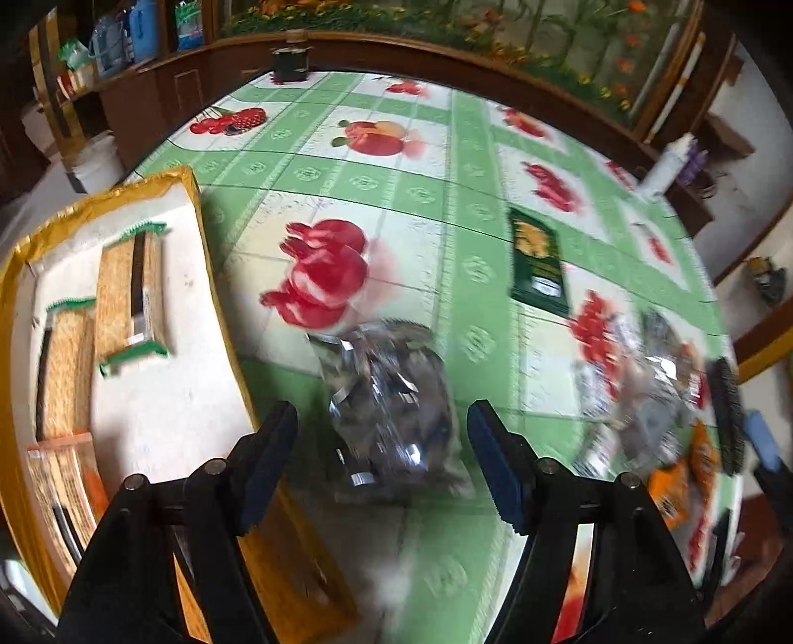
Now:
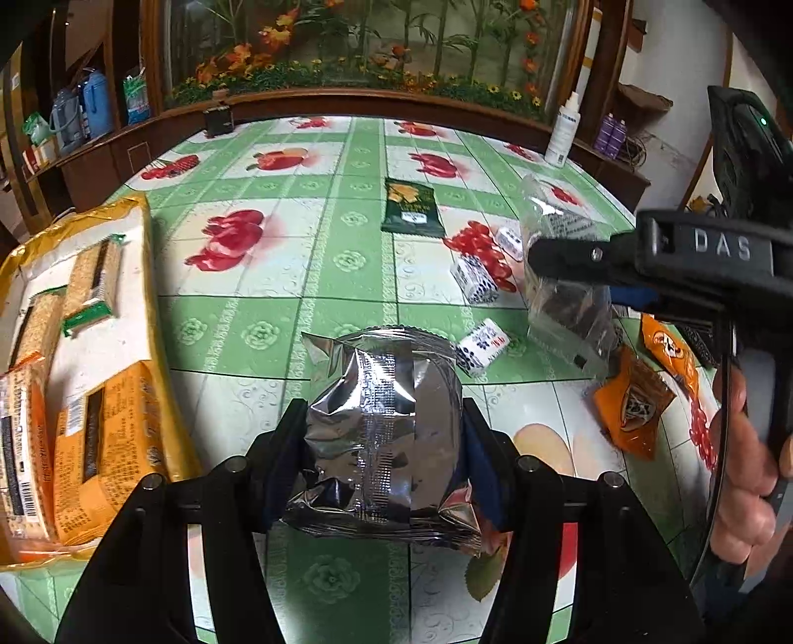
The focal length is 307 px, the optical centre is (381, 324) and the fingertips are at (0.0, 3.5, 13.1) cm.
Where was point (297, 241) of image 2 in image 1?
[414, 296]
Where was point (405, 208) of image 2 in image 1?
[536, 269]
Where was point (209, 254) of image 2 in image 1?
[294, 294]
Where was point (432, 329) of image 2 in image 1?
[552, 448]
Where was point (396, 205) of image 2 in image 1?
[526, 261]
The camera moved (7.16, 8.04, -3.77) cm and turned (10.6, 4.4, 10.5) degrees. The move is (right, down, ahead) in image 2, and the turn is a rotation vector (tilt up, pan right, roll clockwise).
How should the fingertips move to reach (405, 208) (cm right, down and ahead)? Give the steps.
Match in image 1: (536, 269)
Lens distortion: significant, but it mostly cancels in the depth
Corrected for the turn = (536, 269) rotated by (-10.6, -4.4, -10.5) degrees = (498, 303)
Parallax in y = 303 - 208 = 95 px
Pixels from centre = 303 - 324 = -21 px
Depth = (focal length * move down - pixels from centre * move ahead) / parallax = (307 * 8.04 - (-21) * (-3.77)) / 95 = (2468.28 - 79.17) / 95 = 2389.11 / 95 = 25.1 cm
Right of the camera ≈ 2.0 cm
Down from the camera ≈ -10.1 cm
Offset = (right, down, depth) - fingertips = (2.0, -10.1, 25.1) - (0.0, 3.5, 13.1) = (2.0, -13.6, 12.0) cm
If I closed now, would that point be between the fingertips? no
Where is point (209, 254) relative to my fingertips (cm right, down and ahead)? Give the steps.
Match in image 1: (294, 294)
Lens distortion: too large to triangulate
Depth by eye ≈ 20.9 cm
Right of the camera ≈ -13.5 cm
Down from the camera ≈ -5.5 cm
Offset = (right, down, depth) - fingertips = (-13.5, -5.5, 20.9) - (0.0, 3.5, 13.1) = (-13.5, -9.0, 7.8) cm
If I closed now, would that point be between the fingertips? no
